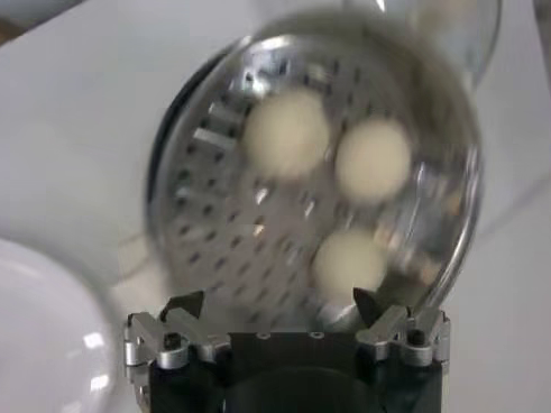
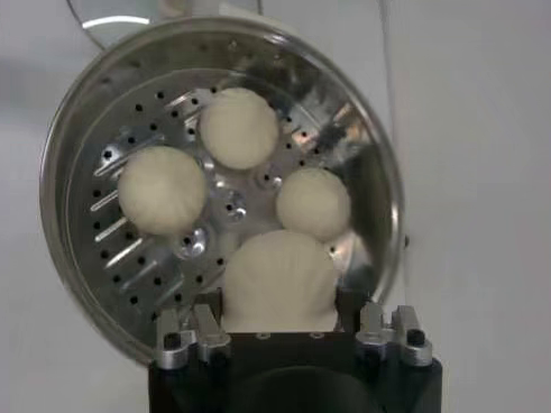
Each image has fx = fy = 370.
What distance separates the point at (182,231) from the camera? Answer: 33.4 cm
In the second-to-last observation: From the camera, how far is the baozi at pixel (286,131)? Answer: 30.3 cm
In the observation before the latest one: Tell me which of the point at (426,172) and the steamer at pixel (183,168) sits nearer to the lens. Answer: the steamer at pixel (183,168)
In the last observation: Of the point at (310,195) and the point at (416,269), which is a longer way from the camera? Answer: the point at (416,269)
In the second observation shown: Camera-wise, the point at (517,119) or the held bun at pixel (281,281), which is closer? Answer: the held bun at pixel (281,281)
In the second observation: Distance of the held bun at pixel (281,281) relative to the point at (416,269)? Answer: 42.9 cm
